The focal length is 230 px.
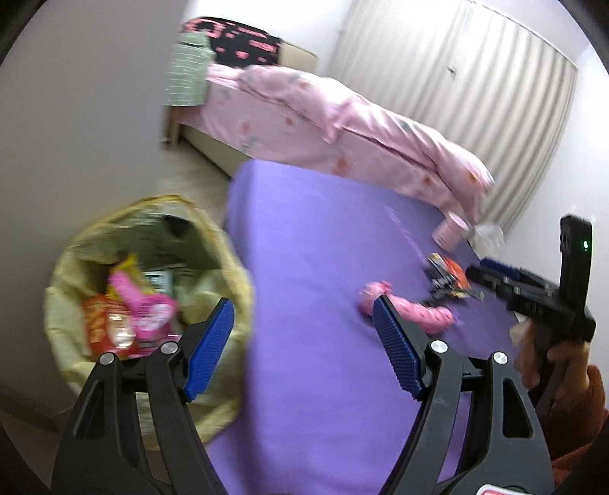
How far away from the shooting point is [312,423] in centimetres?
13.9

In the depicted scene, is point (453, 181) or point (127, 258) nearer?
point (127, 258)

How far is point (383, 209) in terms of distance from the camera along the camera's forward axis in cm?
46.5

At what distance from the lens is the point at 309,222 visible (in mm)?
343

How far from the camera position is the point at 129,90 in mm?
138

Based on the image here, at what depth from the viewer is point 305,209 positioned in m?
0.37

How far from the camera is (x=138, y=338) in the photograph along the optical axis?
0.16 m

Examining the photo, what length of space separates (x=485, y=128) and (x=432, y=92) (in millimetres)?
659

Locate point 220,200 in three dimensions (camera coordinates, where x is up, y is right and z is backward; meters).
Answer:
(0.227, -0.436, -1.178)

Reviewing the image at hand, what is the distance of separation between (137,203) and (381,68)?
2848 mm

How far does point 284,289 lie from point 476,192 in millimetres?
659

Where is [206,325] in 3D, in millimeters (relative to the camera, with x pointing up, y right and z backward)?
(-34, -39, -86)

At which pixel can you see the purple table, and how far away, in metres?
[312, 236], 0.319 metres

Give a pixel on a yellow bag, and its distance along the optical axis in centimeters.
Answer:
(225, 266), 21.9 centimeters

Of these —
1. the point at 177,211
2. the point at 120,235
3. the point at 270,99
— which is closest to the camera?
the point at 120,235

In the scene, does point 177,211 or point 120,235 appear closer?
point 120,235

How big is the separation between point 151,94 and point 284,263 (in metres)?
0.24

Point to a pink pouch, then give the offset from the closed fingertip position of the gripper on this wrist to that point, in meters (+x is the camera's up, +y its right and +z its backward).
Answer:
(140, 304), offset (-0.026, -0.160, -0.056)

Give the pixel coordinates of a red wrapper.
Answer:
[101,331]

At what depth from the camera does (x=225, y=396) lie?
0.16m

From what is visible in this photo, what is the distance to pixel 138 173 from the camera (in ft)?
0.69
